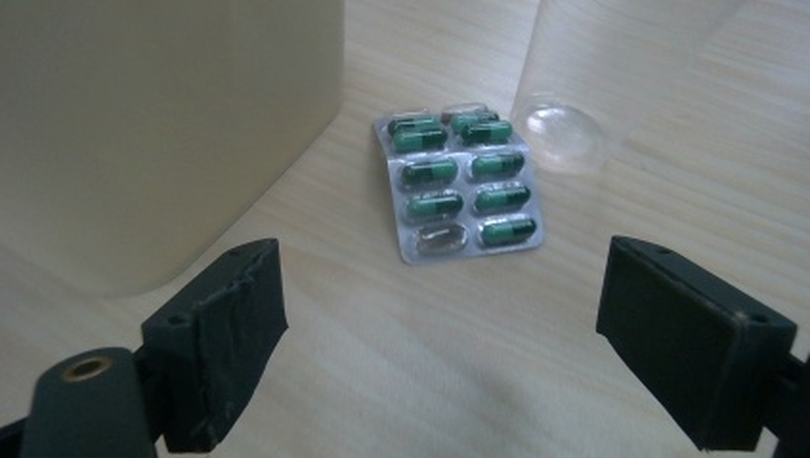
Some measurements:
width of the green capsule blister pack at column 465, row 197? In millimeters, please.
56 millimeters.
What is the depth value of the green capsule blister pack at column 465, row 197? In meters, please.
0.158 meters.
